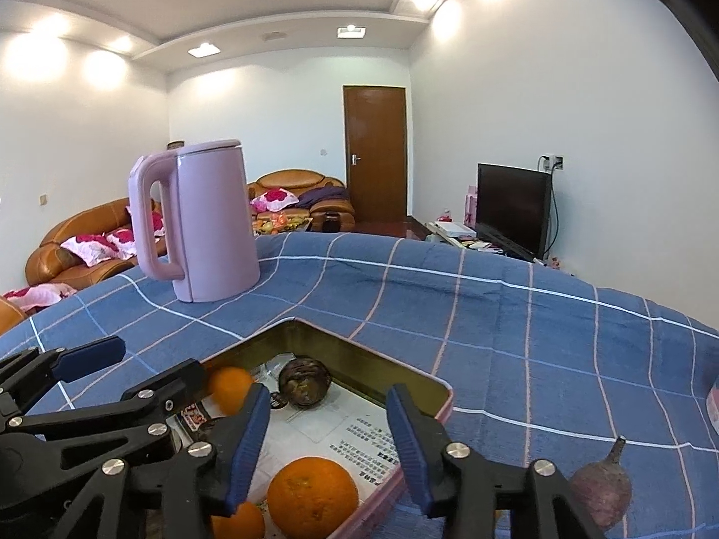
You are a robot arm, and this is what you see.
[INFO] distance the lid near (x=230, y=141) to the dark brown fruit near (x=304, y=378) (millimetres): 317
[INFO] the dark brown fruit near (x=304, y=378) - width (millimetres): 37
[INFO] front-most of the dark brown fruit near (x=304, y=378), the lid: dark brown fruit
